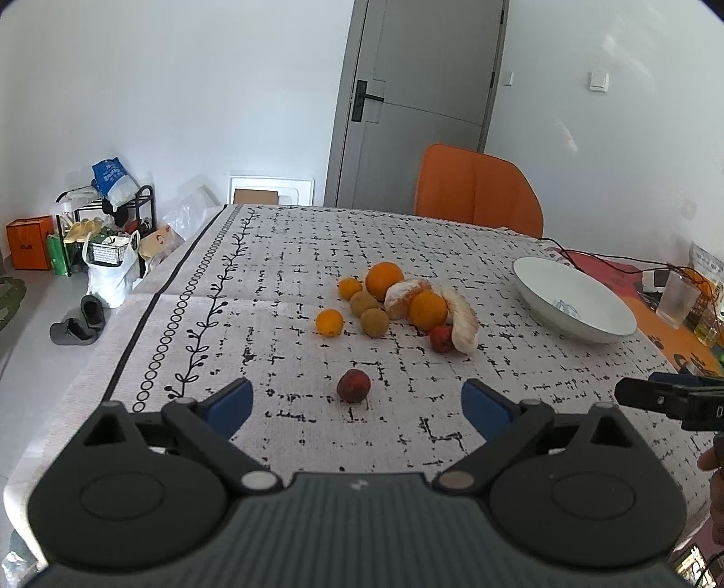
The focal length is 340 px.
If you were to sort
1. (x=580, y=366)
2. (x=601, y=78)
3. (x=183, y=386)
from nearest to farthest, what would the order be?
(x=183, y=386) < (x=580, y=366) < (x=601, y=78)

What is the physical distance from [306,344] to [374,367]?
0.06 m

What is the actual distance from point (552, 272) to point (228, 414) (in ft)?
1.67

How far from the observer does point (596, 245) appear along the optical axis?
3.295 ft

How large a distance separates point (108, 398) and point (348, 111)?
5.722 ft

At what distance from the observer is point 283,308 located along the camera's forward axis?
324mm

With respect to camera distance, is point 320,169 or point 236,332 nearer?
point 236,332

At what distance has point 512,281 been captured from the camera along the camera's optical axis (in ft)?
1.56

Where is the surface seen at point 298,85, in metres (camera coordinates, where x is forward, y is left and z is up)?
(1.453, 0.312, 1.116)

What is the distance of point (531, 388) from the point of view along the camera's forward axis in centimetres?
27.3

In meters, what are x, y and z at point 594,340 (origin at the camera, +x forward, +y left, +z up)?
(0.330, -0.282, -0.046)

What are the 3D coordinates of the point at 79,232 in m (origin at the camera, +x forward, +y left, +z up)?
(1.403, 1.604, 0.400)

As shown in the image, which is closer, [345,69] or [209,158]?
[345,69]

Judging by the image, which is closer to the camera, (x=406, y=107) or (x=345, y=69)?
(x=345, y=69)

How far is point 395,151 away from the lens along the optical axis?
1.72m

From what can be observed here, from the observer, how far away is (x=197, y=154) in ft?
5.08

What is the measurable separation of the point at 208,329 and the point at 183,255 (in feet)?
0.55

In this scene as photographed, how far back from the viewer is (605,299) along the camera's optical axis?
1.381 feet

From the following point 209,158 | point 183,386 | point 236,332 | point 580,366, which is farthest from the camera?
point 209,158

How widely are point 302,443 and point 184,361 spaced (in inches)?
4.66

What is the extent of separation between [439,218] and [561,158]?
2.617ft

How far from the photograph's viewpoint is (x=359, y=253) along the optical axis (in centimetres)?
45.7

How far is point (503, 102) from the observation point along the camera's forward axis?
151.4 cm
